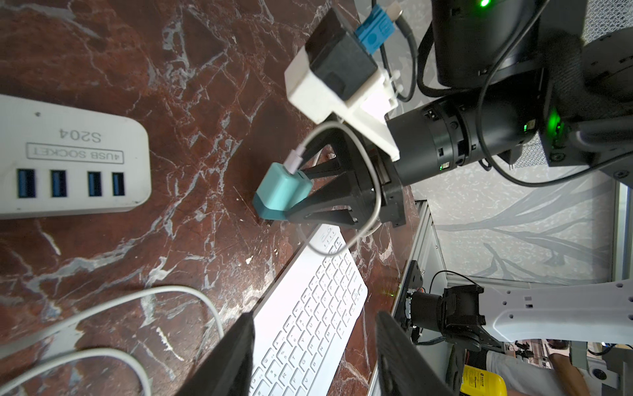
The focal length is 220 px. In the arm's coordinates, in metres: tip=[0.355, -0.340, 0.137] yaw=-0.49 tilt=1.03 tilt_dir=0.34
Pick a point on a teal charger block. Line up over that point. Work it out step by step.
Teal charger block: pixel (284, 188)
Where the gripper would land: (201, 290)
Error right in the image ≈ 0.047 m
Error up in the image ≈ 0.077 m
Image right, in the arm's axes = (cos(yaw), sin(yaw)) = (cos(-0.49), sin(-0.49)) = (0.882, -0.471)
Image up, in the arm's axes = (-sin(yaw), cos(yaw)) = (0.471, 0.882)
Move = error right * image right + error up * image up = 0.047 * (0.882, -0.471) + 0.077 * (0.471, 0.882) = (0.078, 0.046) m
Goal = tip + move = (0.355, -0.340) + (0.078, 0.046) = (0.433, -0.294) m
Length of the move = sqrt(0.078^2 + 0.046^2) = 0.091 m
Already lined up (within 0.02 m)? 0.091 >= 0.02, so no
